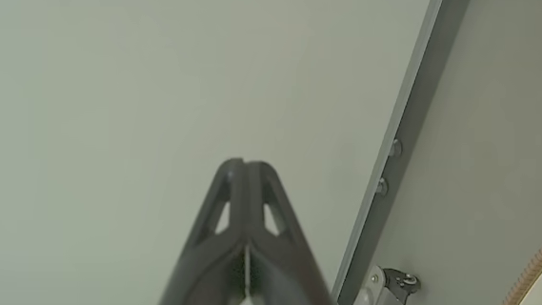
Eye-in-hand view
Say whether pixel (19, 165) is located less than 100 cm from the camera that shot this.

yes

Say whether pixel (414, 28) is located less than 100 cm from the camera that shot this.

yes

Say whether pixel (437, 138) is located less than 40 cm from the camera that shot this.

no

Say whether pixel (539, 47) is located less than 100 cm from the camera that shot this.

yes

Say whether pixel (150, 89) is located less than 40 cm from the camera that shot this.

no

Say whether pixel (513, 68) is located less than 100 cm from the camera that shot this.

yes

